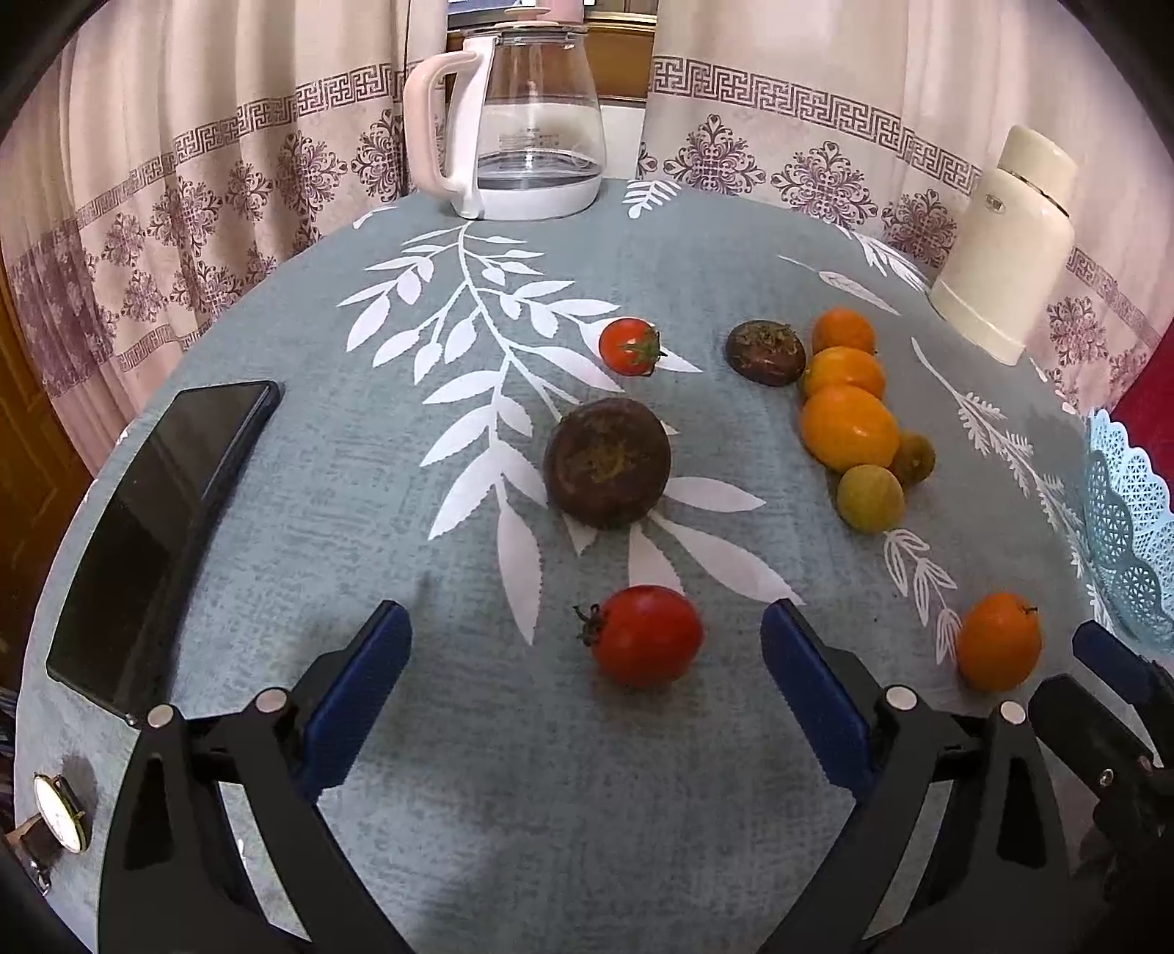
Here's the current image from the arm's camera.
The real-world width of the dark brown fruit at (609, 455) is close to 4.0 cm.
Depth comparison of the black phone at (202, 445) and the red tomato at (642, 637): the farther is the black phone.
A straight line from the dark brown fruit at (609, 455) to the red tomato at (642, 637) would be 5.9 cm long.
